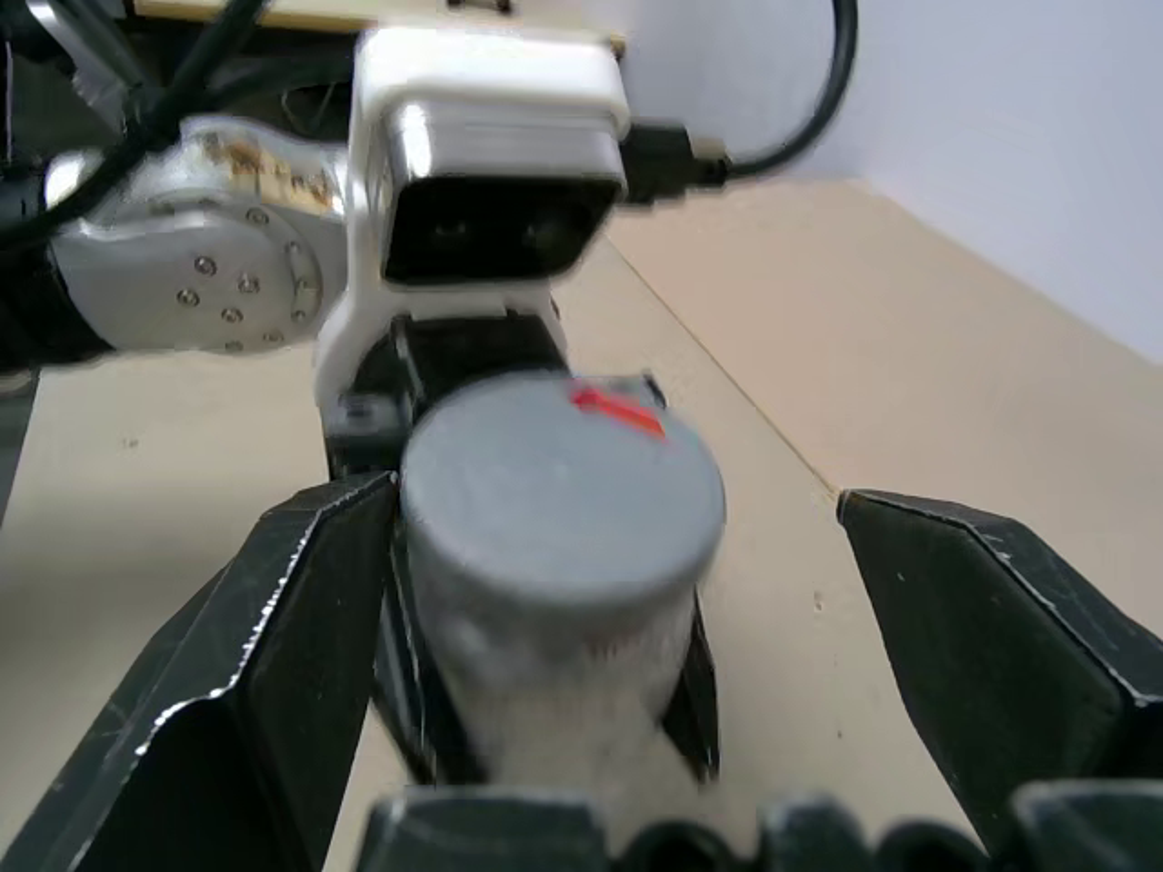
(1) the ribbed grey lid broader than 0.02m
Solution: Yes
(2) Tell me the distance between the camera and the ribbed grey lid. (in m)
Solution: 0.093m
